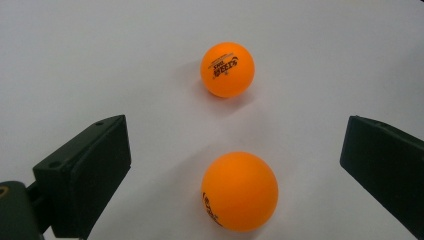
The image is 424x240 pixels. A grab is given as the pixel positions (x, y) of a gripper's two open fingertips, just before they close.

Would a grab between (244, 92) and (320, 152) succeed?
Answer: No

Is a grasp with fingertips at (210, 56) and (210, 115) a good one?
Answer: Yes

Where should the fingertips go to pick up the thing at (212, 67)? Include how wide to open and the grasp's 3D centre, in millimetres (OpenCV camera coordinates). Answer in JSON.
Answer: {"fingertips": [[193, 58], [260, 107]], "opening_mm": 68, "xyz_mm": [10, -30, 170]}

